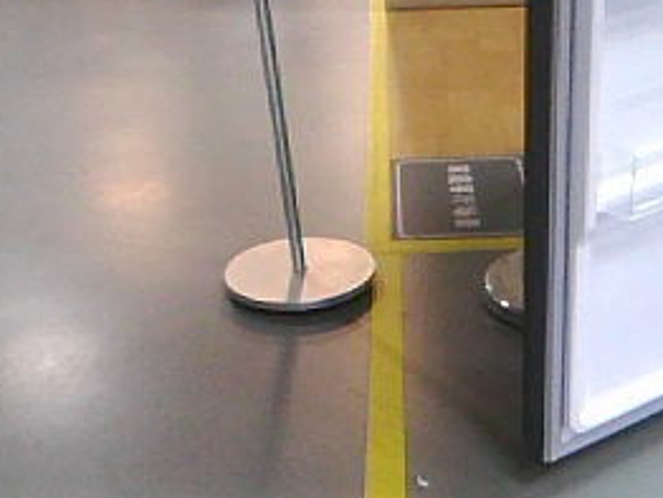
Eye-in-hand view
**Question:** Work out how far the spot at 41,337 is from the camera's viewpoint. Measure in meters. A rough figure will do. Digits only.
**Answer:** 2.15

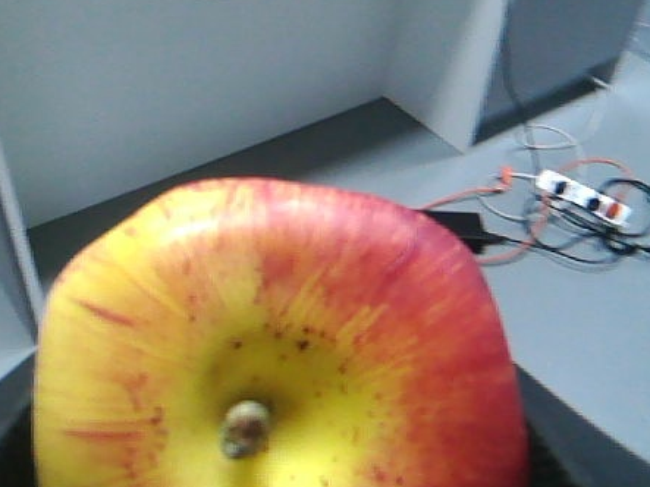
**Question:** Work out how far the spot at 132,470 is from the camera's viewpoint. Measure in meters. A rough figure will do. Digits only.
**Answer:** 0.09

